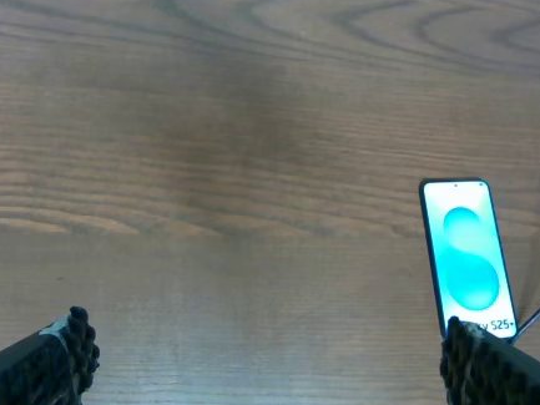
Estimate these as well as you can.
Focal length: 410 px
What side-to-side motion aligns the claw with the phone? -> 19.0 centimeters right, roughly.
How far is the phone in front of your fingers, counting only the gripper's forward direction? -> 27.0 centimeters from the fingertips.
